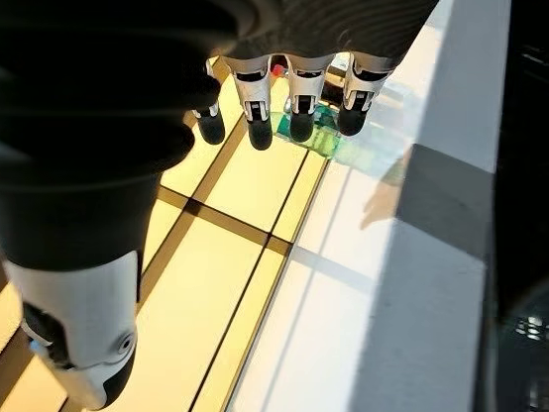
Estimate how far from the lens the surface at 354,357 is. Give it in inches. About 4.6 inches
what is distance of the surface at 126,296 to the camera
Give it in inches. About 2.8 inches
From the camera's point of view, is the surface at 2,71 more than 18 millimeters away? Yes
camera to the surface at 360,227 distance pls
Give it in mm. About 160 millimeters
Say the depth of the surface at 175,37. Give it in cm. About 5.1 centimeters
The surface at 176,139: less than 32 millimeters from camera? No
